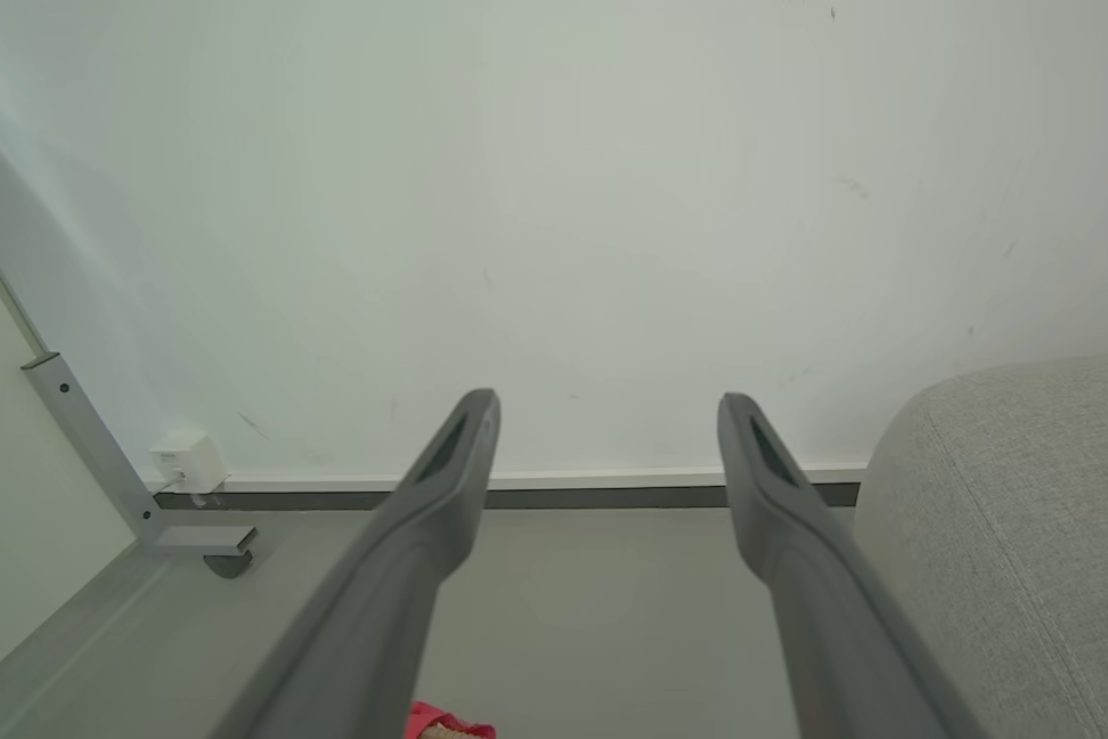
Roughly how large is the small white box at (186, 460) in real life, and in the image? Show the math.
Real size: about 11.3 cm
Opposite edges: (171, 432), (204, 492)
Apparent size = sqrt((204 - 171)^2 + (492 - 432)^2) = 68 px
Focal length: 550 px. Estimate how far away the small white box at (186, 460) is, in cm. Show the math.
Depth = focal length * real size / apparent size = 550 * 11.3 / 68 = 91.4 cm
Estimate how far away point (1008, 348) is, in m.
0.624
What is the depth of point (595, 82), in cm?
56.8
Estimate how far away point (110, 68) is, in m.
0.647
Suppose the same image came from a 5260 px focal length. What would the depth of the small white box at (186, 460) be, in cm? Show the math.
Depth = focal length * real size / apparent size = 5260 * 11.3 / 68 = 874.1 cm
